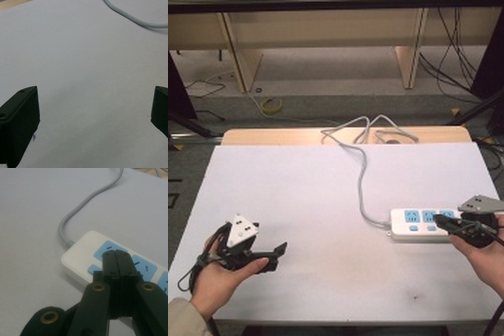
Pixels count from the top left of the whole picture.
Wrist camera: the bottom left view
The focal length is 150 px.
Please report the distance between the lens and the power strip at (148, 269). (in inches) about 7.0 inches
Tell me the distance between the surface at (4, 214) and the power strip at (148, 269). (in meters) about 0.281 meters
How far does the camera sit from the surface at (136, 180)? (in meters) about 0.349 meters
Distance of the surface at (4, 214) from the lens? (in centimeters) about 31.0 centimeters
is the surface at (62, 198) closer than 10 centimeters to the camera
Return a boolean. false
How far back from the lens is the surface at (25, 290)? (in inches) about 8.4 inches
